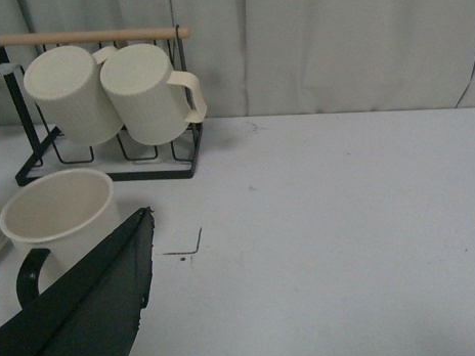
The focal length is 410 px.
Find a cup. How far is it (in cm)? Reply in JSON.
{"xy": [140, 82], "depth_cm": 42.6}
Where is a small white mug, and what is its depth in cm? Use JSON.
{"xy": [62, 213], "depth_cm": 41.1}
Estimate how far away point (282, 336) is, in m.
0.343
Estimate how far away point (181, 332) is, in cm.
34.7
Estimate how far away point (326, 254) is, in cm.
41.6
